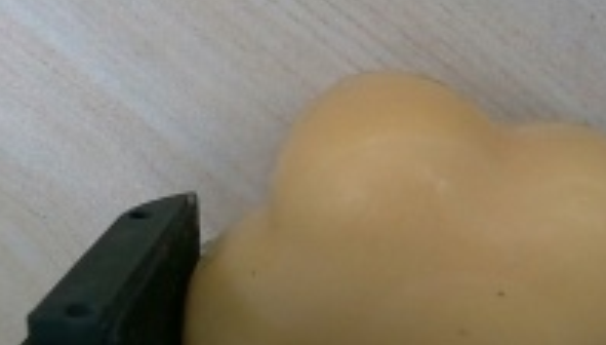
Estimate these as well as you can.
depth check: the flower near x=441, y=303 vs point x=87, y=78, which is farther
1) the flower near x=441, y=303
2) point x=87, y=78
2) point x=87, y=78
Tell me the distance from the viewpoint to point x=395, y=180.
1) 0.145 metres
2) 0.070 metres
2) 0.070 metres
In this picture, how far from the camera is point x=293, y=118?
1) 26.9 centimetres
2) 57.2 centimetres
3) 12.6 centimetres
3) 12.6 centimetres
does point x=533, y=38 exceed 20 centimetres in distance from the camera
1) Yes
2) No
2) No
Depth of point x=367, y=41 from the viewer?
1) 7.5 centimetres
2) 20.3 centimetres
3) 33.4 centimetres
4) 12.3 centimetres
4) 12.3 centimetres
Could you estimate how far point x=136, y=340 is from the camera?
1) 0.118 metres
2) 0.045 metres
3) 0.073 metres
3) 0.073 metres
